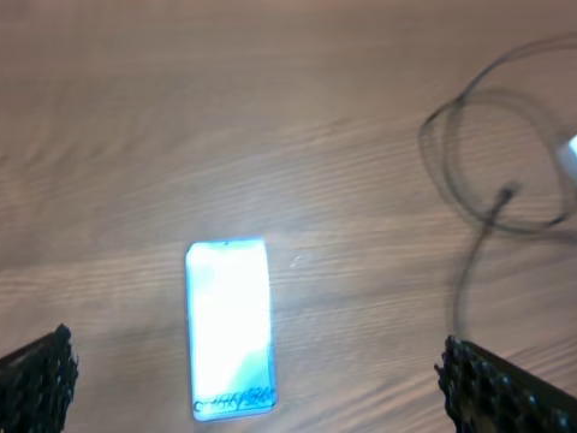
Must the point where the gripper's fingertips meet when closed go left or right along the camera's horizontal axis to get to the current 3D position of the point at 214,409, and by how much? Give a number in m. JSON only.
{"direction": "left", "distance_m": 0.060}

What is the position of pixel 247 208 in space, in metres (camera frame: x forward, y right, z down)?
(0.412, -0.045, -0.008)

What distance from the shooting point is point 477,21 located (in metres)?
0.559

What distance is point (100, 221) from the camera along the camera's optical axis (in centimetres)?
37.5

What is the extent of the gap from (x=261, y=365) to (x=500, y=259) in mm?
297

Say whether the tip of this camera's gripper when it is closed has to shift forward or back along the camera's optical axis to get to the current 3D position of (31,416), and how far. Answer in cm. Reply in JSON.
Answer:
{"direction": "back", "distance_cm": 1.7}

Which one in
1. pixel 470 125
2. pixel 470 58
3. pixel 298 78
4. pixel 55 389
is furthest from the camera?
pixel 470 58

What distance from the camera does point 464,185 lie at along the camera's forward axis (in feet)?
1.564

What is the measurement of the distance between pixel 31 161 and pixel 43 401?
0.374 meters

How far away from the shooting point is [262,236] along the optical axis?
40.7 cm

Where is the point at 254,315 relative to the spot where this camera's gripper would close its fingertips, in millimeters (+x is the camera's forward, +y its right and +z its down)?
(283, -26, 62)

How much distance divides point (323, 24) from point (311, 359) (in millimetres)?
402

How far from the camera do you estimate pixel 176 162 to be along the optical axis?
40.8 cm

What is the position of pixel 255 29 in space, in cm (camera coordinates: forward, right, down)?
(47.7, -4.1, -23.0)

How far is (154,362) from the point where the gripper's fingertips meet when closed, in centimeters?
30.0

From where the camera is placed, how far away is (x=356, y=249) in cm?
42.5

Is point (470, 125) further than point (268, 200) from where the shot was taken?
Yes

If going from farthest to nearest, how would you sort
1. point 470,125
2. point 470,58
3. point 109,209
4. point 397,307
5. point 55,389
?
point 470,58 → point 470,125 → point 397,307 → point 109,209 → point 55,389

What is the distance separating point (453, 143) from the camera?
491 millimetres

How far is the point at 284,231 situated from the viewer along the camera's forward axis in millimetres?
413

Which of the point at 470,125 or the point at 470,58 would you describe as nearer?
the point at 470,125

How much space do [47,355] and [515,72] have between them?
628mm

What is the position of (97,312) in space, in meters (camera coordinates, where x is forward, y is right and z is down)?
(0.352, -0.179, 0.089)

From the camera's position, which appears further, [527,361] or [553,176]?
[553,176]

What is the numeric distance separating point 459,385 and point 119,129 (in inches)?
15.98

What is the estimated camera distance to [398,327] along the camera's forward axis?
411 mm

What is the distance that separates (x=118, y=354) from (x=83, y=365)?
0.102ft
